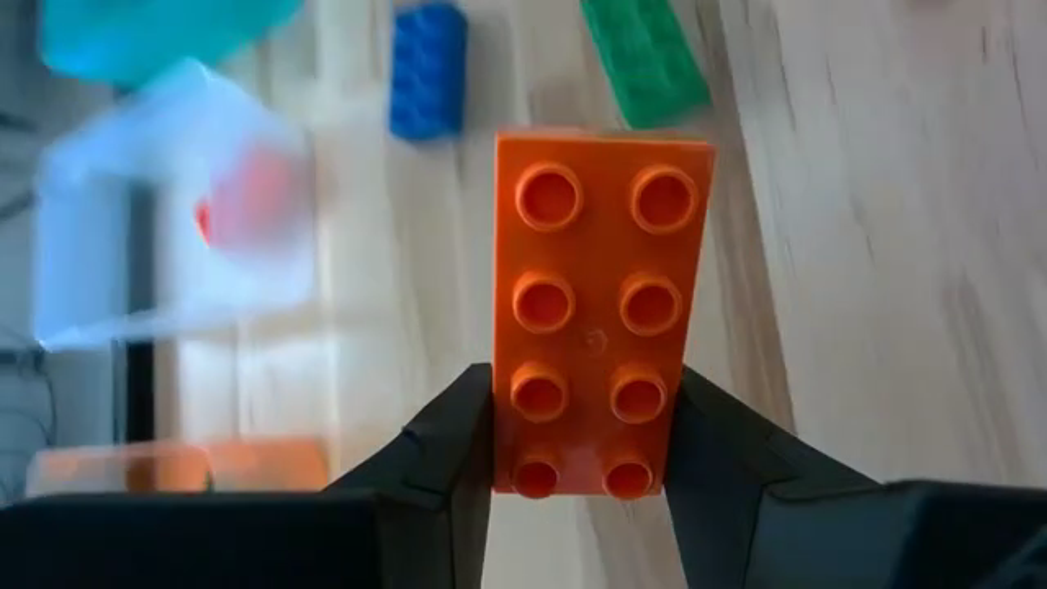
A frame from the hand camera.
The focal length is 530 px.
Suppose the robot spins its wrist half a turn around the camera's viewing axis. Would the orange block at <601, 205> then appear right or left of the blue block at <427, 95>?
Left
In this photo, which edge of the blue block at <427, 95> faces toward the green block at <660, 87>: right or left?
Right
If the true camera distance of the green block at <660, 87> were mistakenly recorded as the distance of the orange block at <601, 205>, would the recorded value for the orange block at <601, 205> be too high or too low?
Too high
Reading the picture as a north-up map, is the orange block at <601, 205> further south than the green block at <660, 87>?
Yes
